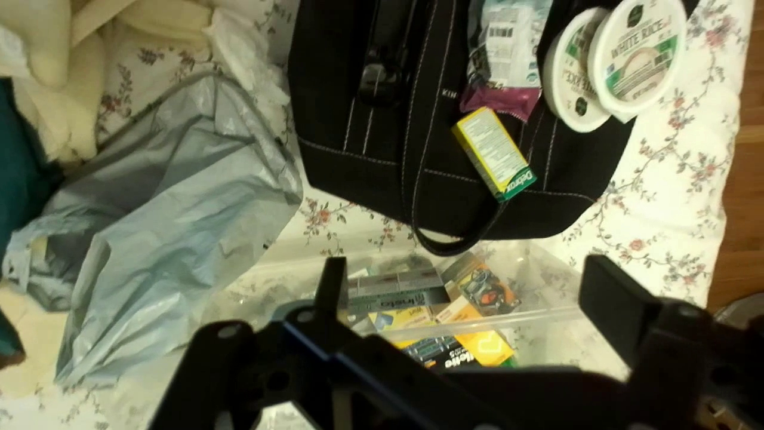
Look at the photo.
Turned upside down by a half turn, would the image show the silver pouch in its left half? -> yes
To get the silver pouch centred in the shot as soon as possible, should the camera turn left or right? -> right
